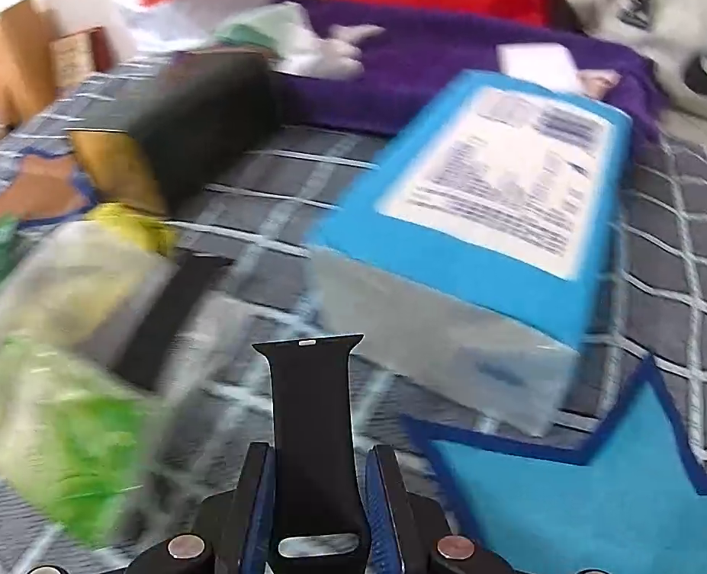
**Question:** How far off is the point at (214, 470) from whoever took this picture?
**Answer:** Roughly 14.9 centimeters

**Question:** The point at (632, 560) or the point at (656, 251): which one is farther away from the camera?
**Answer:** The point at (656, 251)

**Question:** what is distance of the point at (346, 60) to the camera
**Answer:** Roughly 33.3 centimeters

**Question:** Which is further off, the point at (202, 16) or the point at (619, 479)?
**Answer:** The point at (202, 16)

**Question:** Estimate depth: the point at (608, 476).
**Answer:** Roughly 13.3 centimeters

